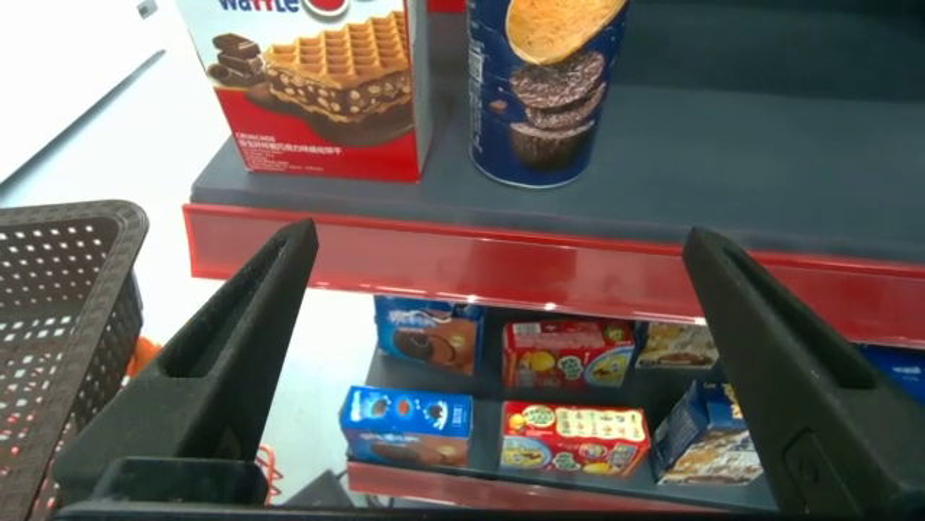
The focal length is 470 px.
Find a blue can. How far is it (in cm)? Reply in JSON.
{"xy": [541, 52], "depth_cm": 19.0}
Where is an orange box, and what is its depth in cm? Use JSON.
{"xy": [570, 439], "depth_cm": 46.2}
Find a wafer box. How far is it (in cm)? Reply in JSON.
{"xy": [315, 62], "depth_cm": 19.6}
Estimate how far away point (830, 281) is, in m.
0.221
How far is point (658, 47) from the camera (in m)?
0.346
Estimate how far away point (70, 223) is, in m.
0.301
